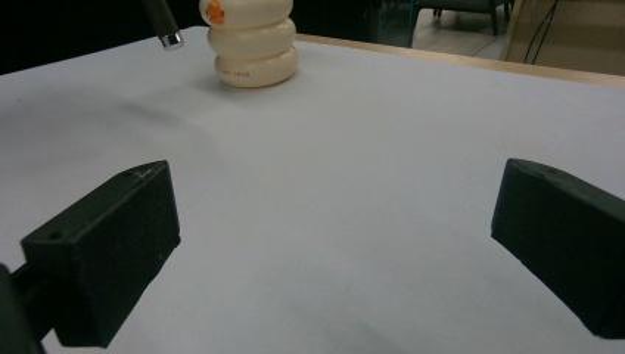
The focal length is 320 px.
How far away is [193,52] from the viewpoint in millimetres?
528

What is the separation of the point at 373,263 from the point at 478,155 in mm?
131

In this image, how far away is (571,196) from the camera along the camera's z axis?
2.69 inches

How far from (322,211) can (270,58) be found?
228mm

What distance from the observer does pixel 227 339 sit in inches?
5.61

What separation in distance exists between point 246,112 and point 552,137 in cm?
26.9

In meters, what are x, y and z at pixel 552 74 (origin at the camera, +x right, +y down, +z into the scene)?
(0.299, -0.127, 0.396)

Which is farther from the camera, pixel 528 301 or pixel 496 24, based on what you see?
pixel 496 24

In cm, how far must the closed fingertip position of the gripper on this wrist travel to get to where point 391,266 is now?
7.5

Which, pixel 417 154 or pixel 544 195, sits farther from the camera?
pixel 417 154

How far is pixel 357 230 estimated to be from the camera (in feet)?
0.62

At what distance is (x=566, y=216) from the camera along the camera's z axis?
6.9 cm

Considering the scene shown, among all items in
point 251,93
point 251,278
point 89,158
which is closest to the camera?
point 251,278

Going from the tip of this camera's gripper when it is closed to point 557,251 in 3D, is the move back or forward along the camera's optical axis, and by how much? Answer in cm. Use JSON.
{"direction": "back", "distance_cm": 4.0}

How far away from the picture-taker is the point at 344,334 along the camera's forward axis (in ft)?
0.46

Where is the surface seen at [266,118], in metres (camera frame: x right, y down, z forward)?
(-0.045, -0.057, 0.315)

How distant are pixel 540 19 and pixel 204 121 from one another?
1.45 meters

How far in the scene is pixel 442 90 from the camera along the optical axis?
1.107 ft

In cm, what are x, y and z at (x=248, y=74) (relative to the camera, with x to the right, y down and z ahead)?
(-7.1, -11.4, 35.9)

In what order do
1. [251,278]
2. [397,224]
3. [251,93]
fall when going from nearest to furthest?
[251,278] → [397,224] → [251,93]

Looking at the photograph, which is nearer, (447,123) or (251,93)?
(447,123)

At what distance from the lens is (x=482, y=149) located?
9.63 inches

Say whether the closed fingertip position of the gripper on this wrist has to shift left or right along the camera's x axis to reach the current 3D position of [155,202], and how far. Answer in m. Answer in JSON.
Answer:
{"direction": "left", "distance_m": 0.048}

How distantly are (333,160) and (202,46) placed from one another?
42.4cm

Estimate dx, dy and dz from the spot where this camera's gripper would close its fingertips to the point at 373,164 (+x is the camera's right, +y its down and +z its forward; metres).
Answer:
(0.037, -0.016, 0.128)

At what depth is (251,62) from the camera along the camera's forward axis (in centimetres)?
35.6

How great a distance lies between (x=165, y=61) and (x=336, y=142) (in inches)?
14.56
